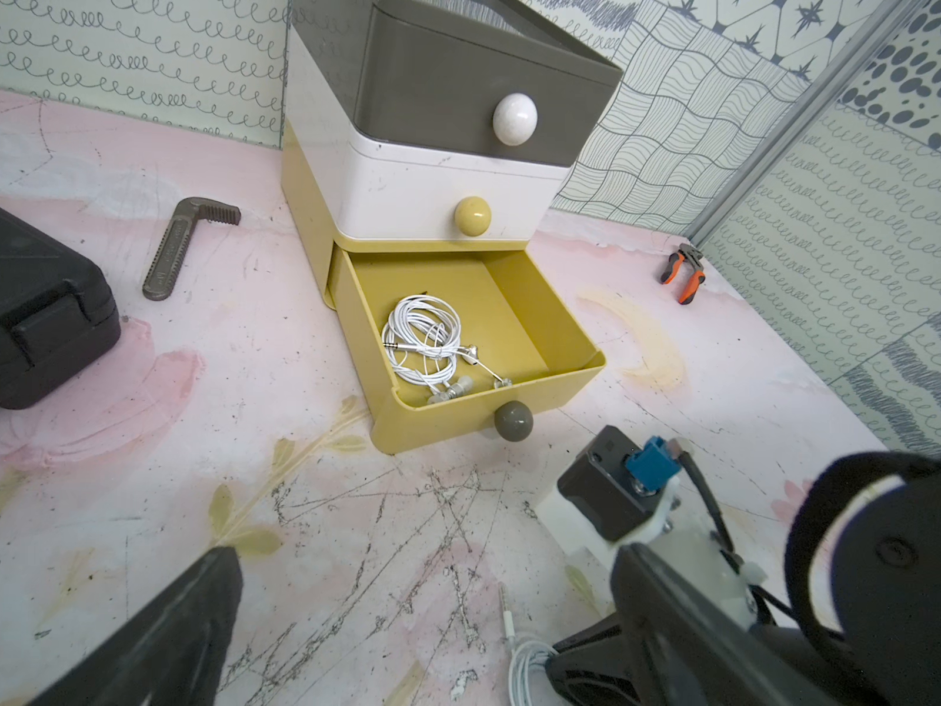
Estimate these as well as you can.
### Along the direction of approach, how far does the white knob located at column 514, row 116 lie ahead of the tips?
22.5 cm.

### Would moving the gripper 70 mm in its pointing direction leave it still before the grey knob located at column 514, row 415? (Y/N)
Y.

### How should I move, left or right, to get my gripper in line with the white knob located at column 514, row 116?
Right.

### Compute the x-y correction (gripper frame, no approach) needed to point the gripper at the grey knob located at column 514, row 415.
6.5 cm right and 8.7 cm down.

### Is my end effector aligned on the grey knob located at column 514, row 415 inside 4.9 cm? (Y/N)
N.

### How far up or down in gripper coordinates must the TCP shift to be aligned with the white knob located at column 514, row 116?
9.5 cm up.

